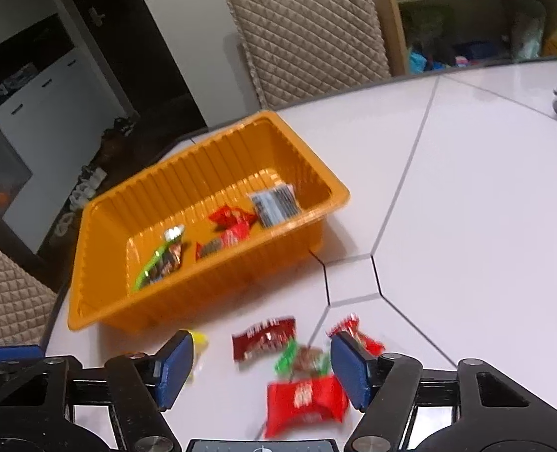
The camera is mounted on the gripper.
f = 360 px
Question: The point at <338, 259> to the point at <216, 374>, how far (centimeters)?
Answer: around 15.1 cm

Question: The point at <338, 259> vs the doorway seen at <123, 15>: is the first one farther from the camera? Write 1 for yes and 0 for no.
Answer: 0

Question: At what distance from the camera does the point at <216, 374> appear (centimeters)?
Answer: around 29.2 cm

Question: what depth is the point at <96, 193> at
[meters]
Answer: around 2.325 m

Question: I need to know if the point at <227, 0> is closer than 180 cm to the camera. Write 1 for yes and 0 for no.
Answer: 1

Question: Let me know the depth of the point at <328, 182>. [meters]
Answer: around 0.317 m

